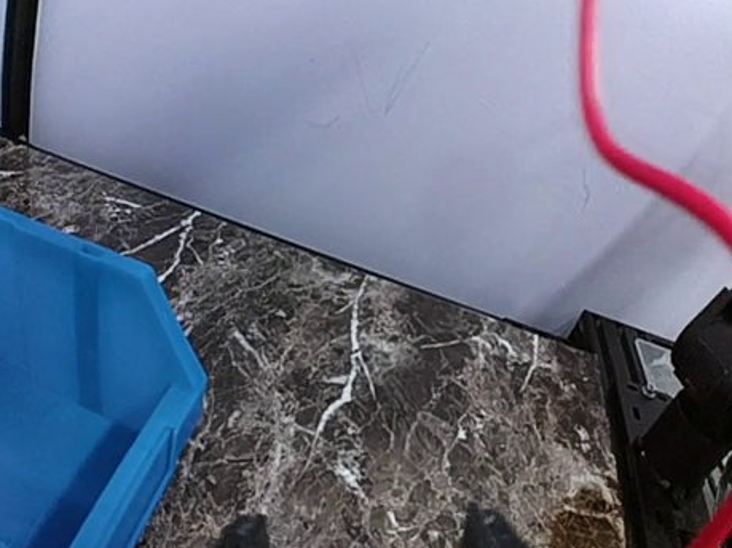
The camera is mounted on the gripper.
| camera-to-spot at (622,440) distance (centimeters) | 39.4 |
| direct distance the spot at (114,56)–the spot at (149,432) (centimeters) | 47.3 |
| Euclidean distance the spot at (458,465) to the spot at (622,440) (centimeters) | 15.5 |
